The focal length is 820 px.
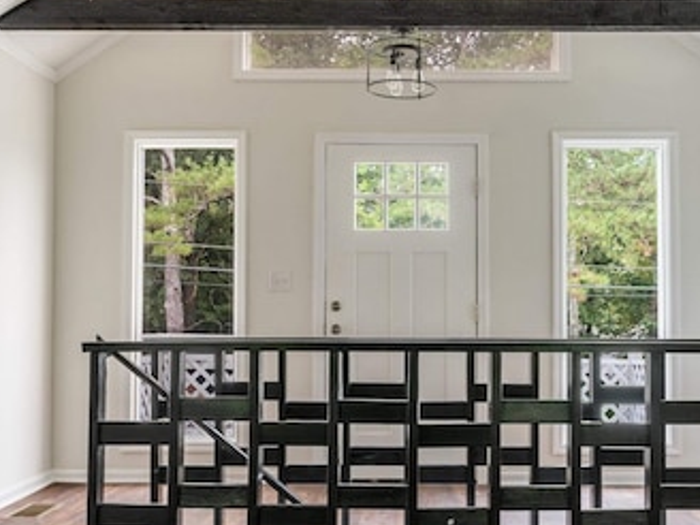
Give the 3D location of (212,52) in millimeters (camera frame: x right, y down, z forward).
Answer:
(-848, -1307, 5253)

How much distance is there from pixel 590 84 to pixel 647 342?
2.62m

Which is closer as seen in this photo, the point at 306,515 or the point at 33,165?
the point at 306,515

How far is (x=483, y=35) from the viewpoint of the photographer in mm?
5136

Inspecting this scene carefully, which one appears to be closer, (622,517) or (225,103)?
(622,517)

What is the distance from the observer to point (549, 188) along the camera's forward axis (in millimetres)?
5057

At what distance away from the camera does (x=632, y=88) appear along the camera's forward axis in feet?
16.6

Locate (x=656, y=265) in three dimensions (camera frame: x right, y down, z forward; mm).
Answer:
(1940, 20, 5050)

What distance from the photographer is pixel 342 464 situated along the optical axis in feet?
12.4

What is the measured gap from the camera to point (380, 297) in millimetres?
5096

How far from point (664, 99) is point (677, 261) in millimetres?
1021

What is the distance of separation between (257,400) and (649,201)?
3.21 meters

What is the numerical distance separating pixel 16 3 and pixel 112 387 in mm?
2281

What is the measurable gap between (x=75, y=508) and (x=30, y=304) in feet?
4.13

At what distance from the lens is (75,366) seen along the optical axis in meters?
5.17

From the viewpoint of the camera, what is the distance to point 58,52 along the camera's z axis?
5051 millimetres

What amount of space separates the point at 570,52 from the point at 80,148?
312 centimetres

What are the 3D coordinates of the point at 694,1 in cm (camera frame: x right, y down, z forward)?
(174, -132, 407)

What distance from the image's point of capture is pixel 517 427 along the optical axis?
4892 millimetres

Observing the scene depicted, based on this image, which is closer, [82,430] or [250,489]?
[250,489]

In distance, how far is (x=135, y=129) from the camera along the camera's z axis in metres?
5.25
